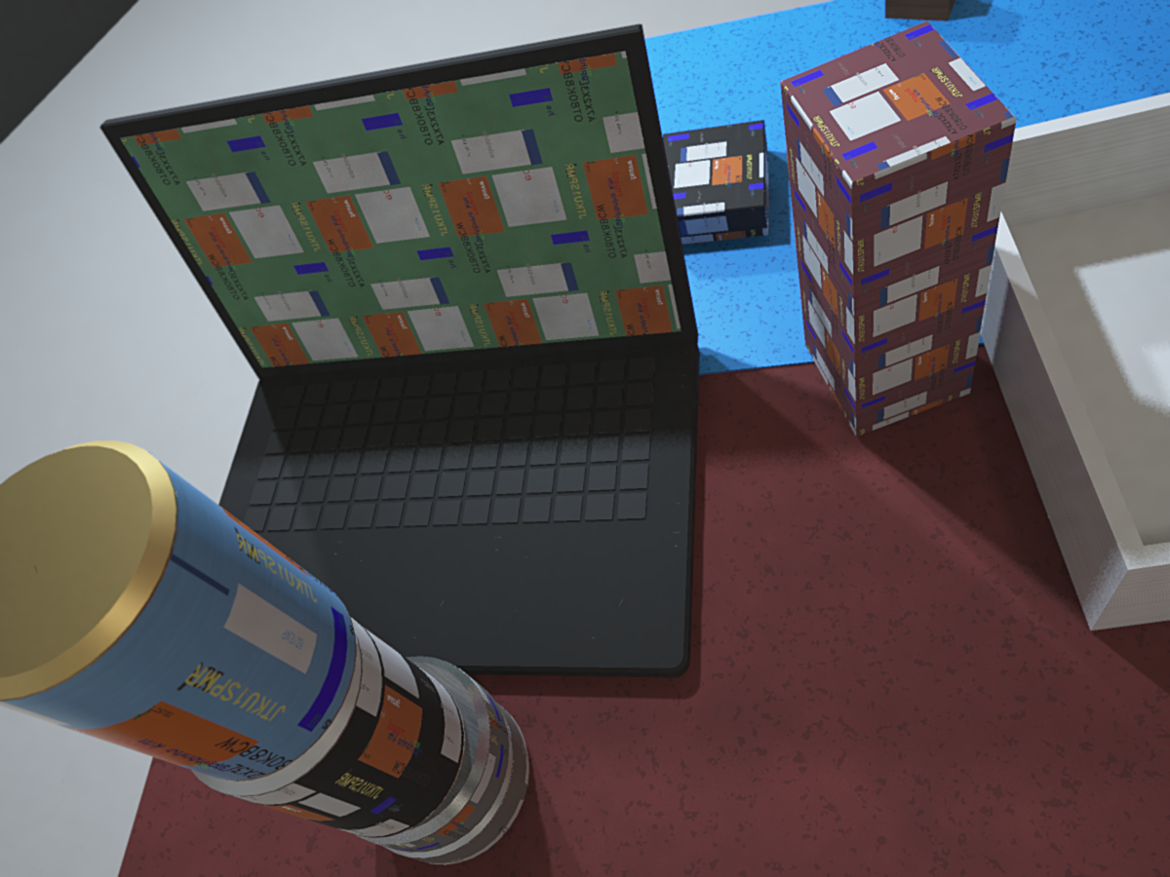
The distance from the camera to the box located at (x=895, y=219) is 37.8 centimeters.
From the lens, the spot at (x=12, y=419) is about 185.4 centimeters away.
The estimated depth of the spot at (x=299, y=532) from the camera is 56.8 centimeters.
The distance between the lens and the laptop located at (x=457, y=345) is 59.6 centimeters.
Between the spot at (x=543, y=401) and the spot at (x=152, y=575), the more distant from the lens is the spot at (x=543, y=401).
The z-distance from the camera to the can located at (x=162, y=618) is 23.2 centimeters.
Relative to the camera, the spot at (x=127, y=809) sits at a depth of 134.1 centimeters.
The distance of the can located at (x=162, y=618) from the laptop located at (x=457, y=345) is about 38.0 centimeters.
